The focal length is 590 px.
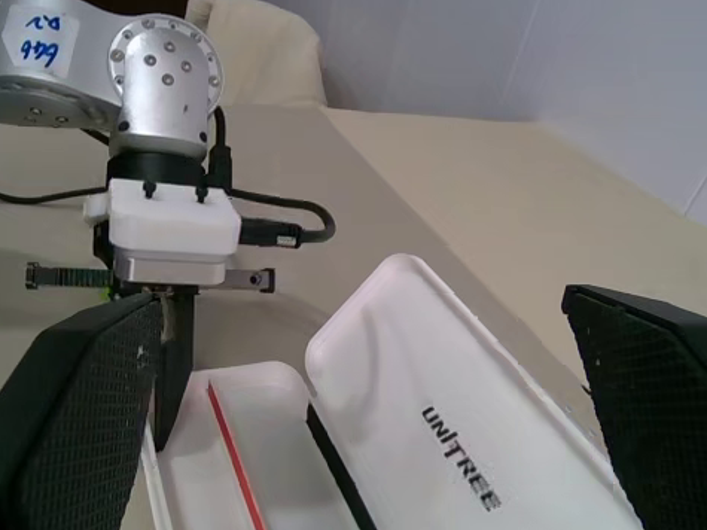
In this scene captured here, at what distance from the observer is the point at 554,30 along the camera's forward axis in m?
0.86

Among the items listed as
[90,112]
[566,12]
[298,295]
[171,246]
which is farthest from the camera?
[566,12]

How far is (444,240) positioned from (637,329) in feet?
1.48

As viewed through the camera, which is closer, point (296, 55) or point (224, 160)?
point (224, 160)

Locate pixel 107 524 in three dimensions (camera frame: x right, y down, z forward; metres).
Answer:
(-0.031, 0.033, 0.073)

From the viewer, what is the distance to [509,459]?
241mm

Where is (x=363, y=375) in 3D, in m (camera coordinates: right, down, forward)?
(0.005, 0.057, 0.302)

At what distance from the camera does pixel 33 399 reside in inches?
2.46

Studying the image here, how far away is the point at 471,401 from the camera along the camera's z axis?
10.26 inches

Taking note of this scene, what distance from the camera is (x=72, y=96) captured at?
260mm

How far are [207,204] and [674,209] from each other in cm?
67.6

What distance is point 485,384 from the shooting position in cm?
26.0

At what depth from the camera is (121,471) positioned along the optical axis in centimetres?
7.9

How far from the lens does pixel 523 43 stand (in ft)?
2.98

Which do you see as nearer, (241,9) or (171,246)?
(171,246)

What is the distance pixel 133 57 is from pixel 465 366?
209 millimetres

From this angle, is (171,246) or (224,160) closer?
(171,246)

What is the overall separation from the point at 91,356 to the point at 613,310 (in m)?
0.07

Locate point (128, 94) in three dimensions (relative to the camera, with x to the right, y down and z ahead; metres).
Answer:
(-0.104, -0.079, 0.264)

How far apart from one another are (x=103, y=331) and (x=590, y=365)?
75 millimetres

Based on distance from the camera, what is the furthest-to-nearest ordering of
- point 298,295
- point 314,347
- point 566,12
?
1. point 566,12
2. point 298,295
3. point 314,347

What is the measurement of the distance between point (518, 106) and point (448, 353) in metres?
0.74

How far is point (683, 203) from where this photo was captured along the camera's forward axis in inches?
28.79
